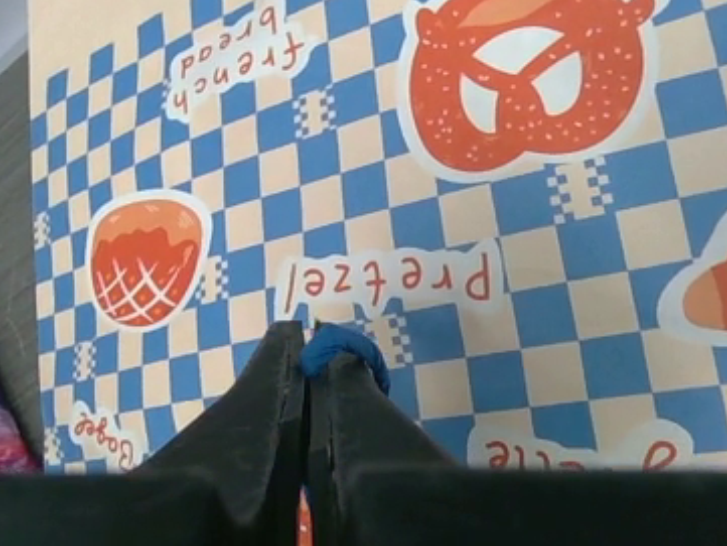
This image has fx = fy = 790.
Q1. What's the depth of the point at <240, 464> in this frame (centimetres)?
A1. Approx. 8.2 centimetres

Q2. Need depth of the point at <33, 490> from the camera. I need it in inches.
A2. Approx. 1.4 inches

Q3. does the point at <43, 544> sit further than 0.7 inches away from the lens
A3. Yes

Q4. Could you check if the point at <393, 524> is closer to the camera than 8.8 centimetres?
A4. Yes

